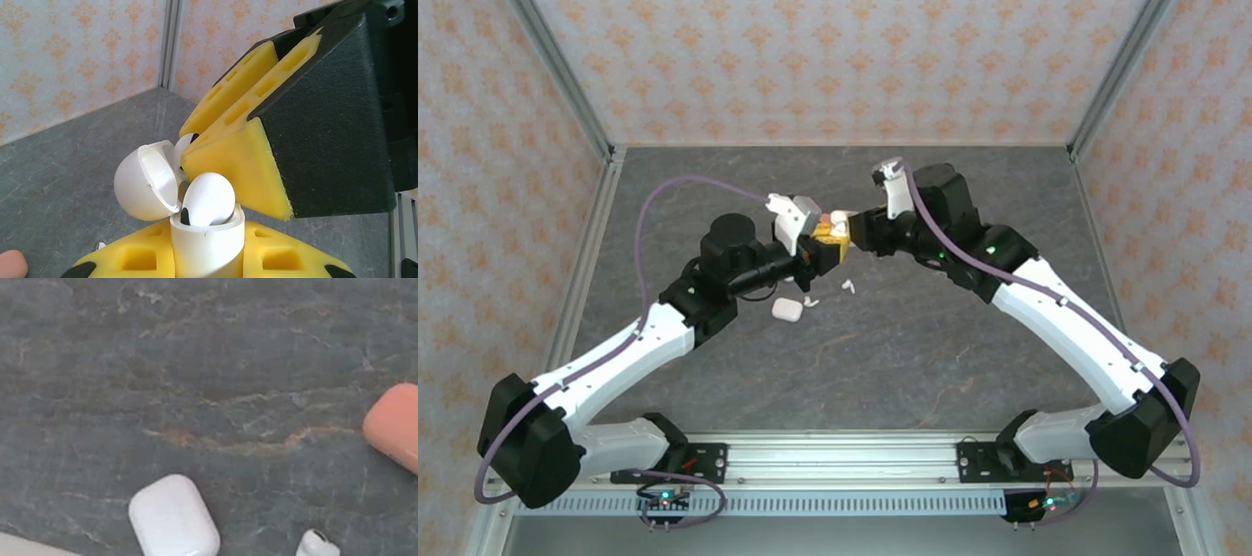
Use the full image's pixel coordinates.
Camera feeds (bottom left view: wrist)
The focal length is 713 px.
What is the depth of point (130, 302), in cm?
54.2
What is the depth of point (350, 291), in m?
0.48
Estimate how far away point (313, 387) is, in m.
0.45
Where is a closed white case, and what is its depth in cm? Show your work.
Pixel: (173, 524)
Endpoints: (141, 542), (207, 509)
Apparent size = sqrt((207 - 141)^2 + (542 - 509)^2) = 74 px
Actual size ≈ 4.3 cm
Distance = focal length * actual size / apparent size = 713 * 4.3 / 74 = 41.4 cm
